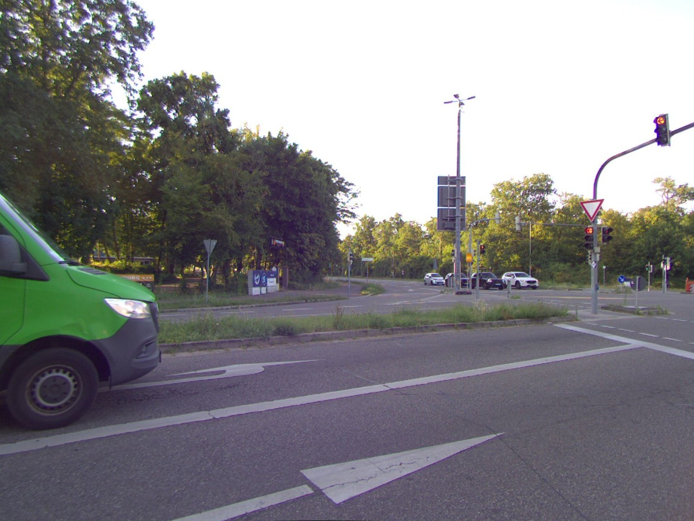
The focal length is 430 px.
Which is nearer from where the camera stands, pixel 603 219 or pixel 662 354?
pixel 662 354

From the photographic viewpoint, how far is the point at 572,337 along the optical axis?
9366mm

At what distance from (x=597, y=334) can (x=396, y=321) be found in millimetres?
4424

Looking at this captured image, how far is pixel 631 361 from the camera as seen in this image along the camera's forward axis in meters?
7.01

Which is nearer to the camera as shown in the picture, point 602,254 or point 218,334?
point 218,334

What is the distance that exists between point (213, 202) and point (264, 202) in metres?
11.5

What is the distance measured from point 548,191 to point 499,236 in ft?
41.8

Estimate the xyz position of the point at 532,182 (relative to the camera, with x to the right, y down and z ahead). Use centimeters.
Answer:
(3393, -1373, 8037)

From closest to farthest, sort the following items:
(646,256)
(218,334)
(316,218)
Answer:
(218,334)
(316,218)
(646,256)

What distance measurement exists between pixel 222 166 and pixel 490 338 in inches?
888

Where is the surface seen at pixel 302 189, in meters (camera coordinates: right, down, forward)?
(-4.16, -6.24, 38.81)

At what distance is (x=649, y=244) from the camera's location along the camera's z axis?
6191 centimetres

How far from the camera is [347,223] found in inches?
2607

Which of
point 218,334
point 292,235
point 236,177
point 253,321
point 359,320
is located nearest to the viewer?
point 218,334

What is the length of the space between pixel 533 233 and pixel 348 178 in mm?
33628

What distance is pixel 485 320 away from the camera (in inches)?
450

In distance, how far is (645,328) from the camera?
11.0 metres

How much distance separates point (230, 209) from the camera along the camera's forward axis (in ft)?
87.4

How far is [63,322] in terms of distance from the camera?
3712 mm

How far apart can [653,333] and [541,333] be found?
104 inches

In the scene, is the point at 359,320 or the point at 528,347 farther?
the point at 359,320

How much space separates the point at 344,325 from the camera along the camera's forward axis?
917 centimetres

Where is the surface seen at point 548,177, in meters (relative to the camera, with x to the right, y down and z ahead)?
(37.21, -14.73, 81.12)
